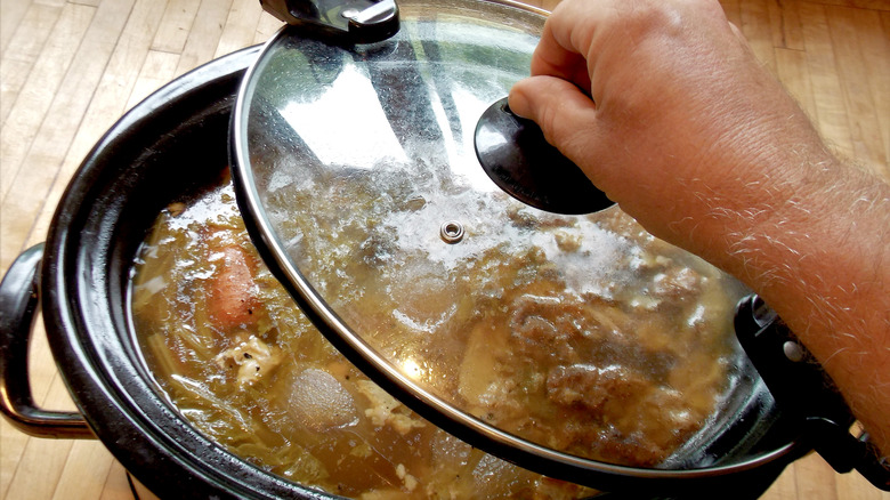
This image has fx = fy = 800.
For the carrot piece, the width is 0.9 inches.
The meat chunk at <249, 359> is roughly 0.9 inches across.
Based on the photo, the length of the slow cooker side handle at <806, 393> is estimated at 3.5 inches.
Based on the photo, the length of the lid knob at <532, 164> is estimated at 2.4 inches.
